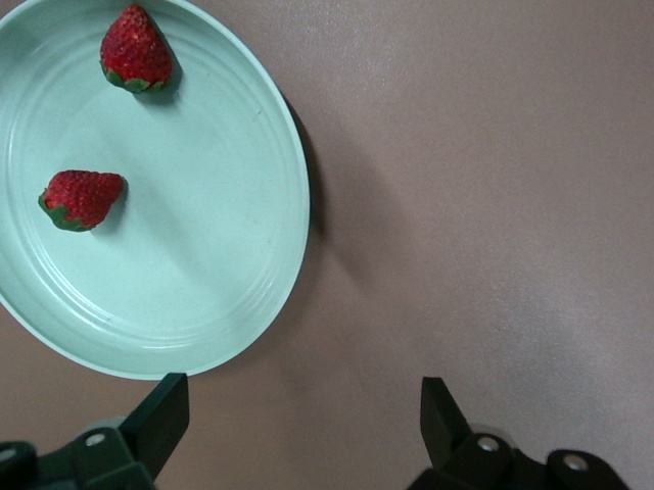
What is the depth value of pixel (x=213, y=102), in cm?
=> ~20.2 cm.
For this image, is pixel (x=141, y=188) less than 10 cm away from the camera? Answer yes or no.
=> No.
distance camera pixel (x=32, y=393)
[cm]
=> ~27.1 cm.
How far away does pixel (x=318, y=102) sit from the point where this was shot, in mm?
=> ~199 mm.
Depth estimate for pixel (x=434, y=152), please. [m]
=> ~0.196 m.
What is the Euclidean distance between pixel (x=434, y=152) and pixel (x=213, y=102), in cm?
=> ~11.5 cm.
